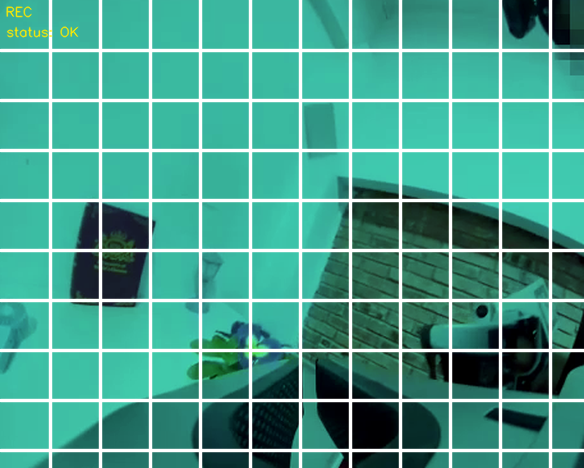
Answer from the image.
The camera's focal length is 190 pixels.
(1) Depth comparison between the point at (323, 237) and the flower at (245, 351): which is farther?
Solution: the point at (323, 237)
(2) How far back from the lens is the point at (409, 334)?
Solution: 24.1 inches
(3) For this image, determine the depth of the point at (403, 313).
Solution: 25.7 inches
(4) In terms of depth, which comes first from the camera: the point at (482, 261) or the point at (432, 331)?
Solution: the point at (432, 331)
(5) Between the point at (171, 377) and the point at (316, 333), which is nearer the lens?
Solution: the point at (171, 377)
